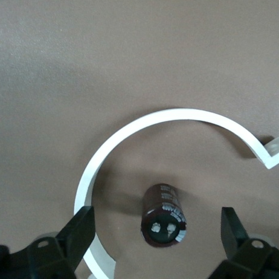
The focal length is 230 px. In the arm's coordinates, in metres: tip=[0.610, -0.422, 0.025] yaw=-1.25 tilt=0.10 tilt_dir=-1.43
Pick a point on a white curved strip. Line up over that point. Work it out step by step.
White curved strip: at (157, 118)
Going straight down, the gripper lands at: (158, 224)
Offset right in the image ~ 0.002 m
Offset up in the image ~ 0.075 m
Image right, in the arm's axes = (cos(yaw), sin(yaw)) = (cos(-1.25), sin(-1.25)) = (0.315, -0.949)
Image up, in the arm's axes = (-sin(yaw), cos(yaw)) = (0.949, 0.315)
Move = offset right * image right + offset up * image up = 0.002 * (0.315, -0.949) + 0.075 * (0.949, 0.315) = (0.072, 0.022) m
New position = tip + move = (0.610, -0.422) + (0.072, 0.022) = (0.682, -0.400) m
Distance to move = sqrt(0.072**2 + 0.022**2) = 0.075 m
Lined up before moving (within 0.02 m)? 0.075 >= 0.02, so no
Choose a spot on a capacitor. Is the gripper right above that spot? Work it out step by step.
Capacitor: at (164, 214)
Going straight down, the gripper lands at: (158, 224)
Offset right in the image ~ 0.004 m
Offset up in the image ~ 0.015 m
Image right, in the arm's axes = (cos(yaw), sin(yaw)) = (cos(-1.25), sin(-1.25)) = (0.315, -0.949)
Image up, in the arm's axes = (-sin(yaw), cos(yaw)) = (0.949, 0.315)
Move = offset right * image right + offset up * image up = 0.004 * (0.315, -0.949) + 0.015 * (0.949, 0.315) = (0.015, 0.001) m
New position = tip + move = (0.610, -0.422) + (0.015, 0.001) = (0.625, -0.421) m
Distance to move = sqrt(0.015**2 + 0.001**2) = 0.015 m
Lined up (within 0.02 m)? 0.015 < 0.02, so yes
